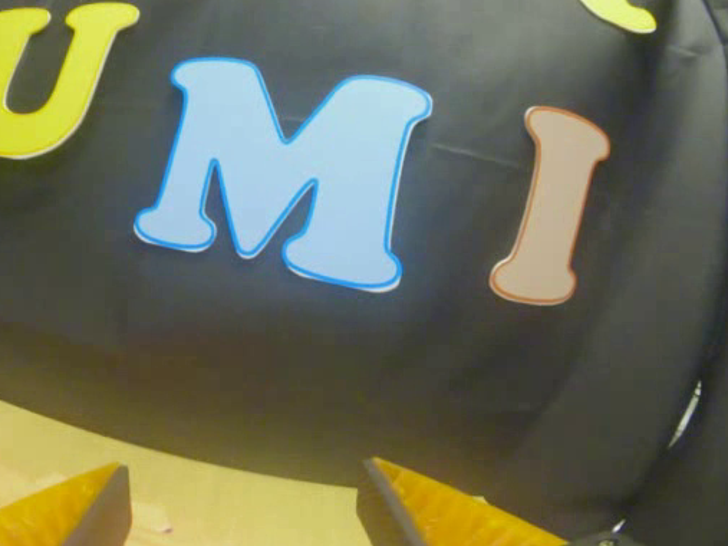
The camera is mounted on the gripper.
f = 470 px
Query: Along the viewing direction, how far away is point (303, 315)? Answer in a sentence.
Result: Its depth is about 58.5cm.
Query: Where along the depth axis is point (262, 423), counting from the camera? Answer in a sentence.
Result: It's 60.9cm away.
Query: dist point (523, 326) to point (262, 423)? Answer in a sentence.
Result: I'd say 40.6cm.
